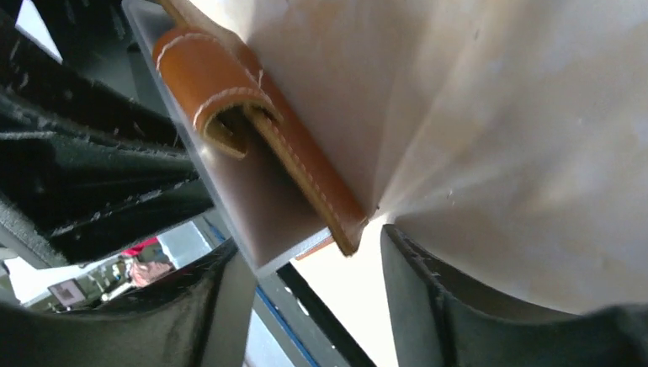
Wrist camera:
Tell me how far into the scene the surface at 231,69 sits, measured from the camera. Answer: about 8.3 centimetres
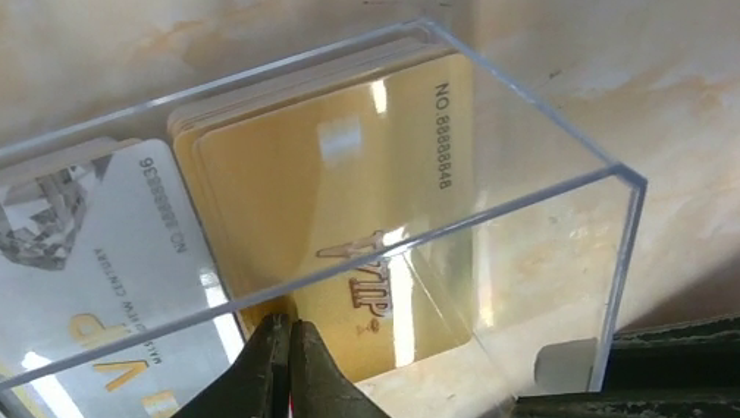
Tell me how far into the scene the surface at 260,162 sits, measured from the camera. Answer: about 12.5 centimetres
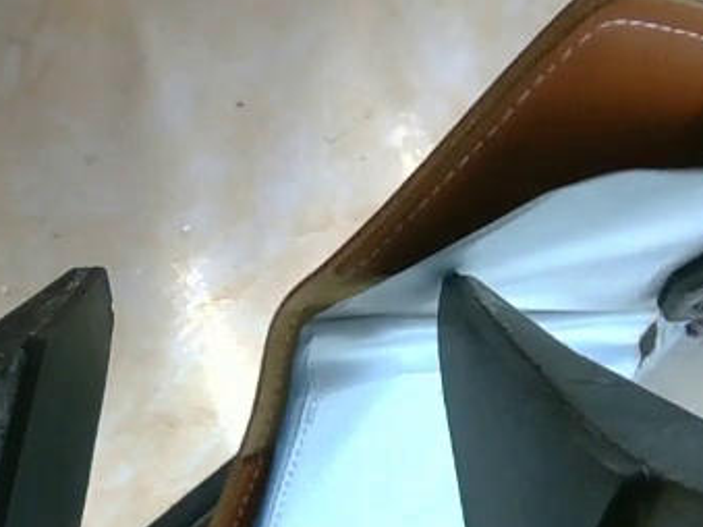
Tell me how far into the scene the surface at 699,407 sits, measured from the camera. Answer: about 61.4 centimetres
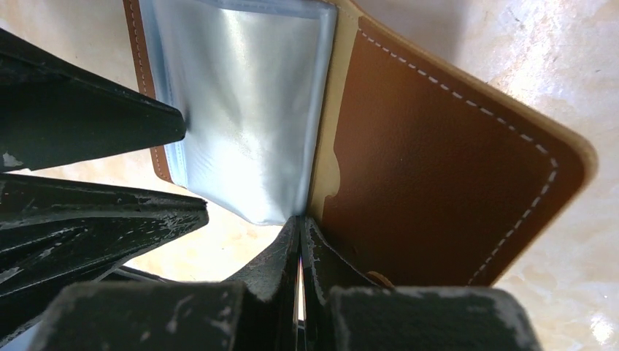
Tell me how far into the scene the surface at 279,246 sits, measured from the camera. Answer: about 10.2 centimetres
